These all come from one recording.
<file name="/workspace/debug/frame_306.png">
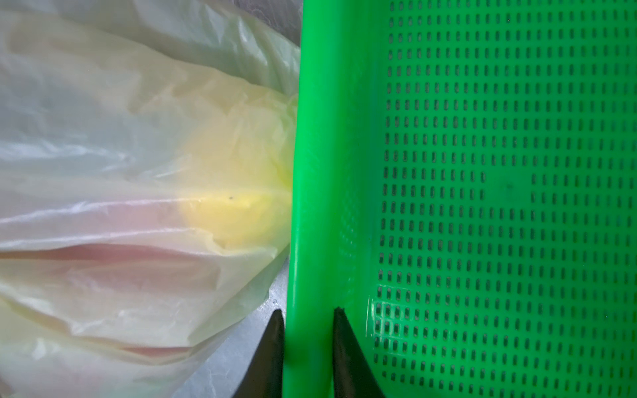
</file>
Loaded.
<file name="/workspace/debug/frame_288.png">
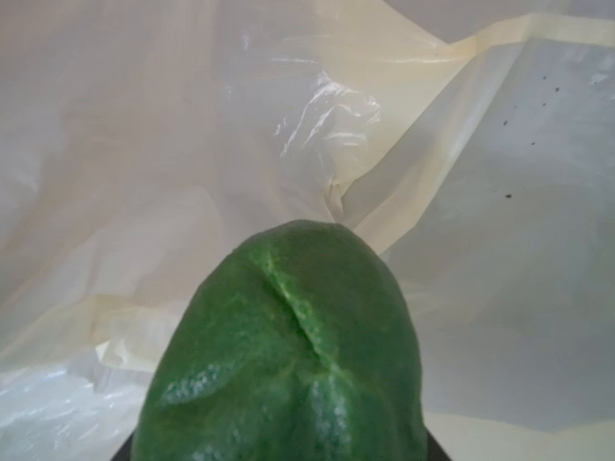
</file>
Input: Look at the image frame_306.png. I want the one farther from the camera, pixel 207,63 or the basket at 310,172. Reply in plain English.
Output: Of pixel 207,63 and the basket at 310,172, the camera is farther from pixel 207,63.
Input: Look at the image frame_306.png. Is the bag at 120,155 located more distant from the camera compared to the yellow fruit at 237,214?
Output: Nope.
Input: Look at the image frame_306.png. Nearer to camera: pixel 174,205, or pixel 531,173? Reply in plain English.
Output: The nearer to the camera, of pixel 174,205 and pixel 531,173, is pixel 174,205.
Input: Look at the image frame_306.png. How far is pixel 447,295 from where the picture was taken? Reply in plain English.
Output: Pixel 447,295 sits 162 millimetres from the camera.
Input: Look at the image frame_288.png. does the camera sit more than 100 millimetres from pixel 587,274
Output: Yep.
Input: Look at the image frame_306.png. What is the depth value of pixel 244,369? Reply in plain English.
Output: From the look of it, pixel 244,369 is 180 millimetres from the camera.
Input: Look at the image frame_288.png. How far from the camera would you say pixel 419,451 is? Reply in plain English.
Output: From the lens, pixel 419,451 is about 70 millimetres away.
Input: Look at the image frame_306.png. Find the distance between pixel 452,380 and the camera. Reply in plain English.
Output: Relative to the camera, pixel 452,380 sits at a depth of 157 millimetres.
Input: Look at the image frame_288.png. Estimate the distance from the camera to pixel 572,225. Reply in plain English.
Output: The range from the camera to pixel 572,225 is 194 millimetres.
